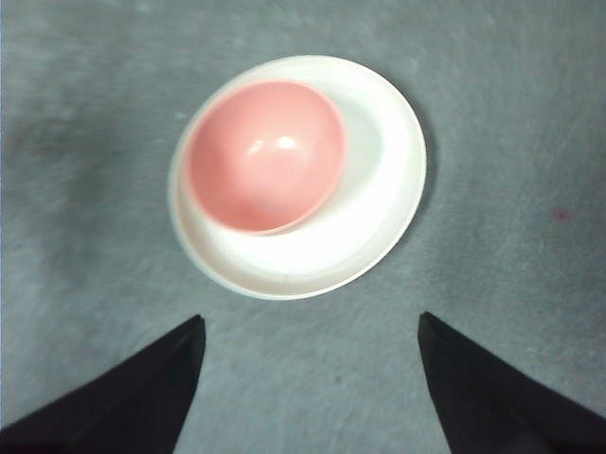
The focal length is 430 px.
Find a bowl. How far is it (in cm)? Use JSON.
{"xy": [265, 156], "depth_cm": 37.4}
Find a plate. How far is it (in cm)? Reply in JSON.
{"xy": [379, 199], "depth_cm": 33.8}
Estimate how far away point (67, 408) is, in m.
0.08
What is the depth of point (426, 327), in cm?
11.4
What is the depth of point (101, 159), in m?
0.42
